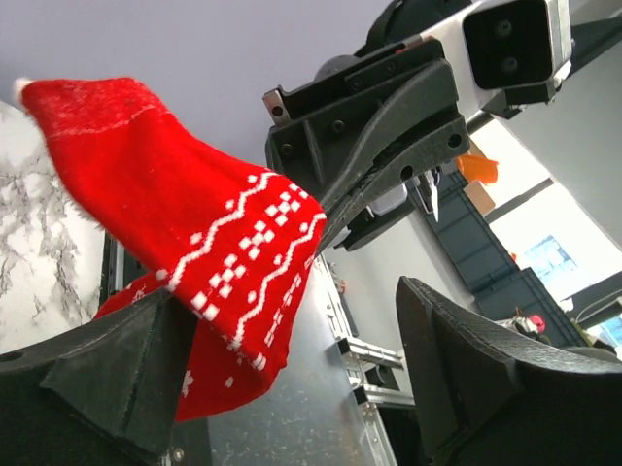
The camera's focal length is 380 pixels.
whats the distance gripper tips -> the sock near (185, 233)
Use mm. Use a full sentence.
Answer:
The gap between the jaw tips and the sock near (185, 233) is about 52 mm.
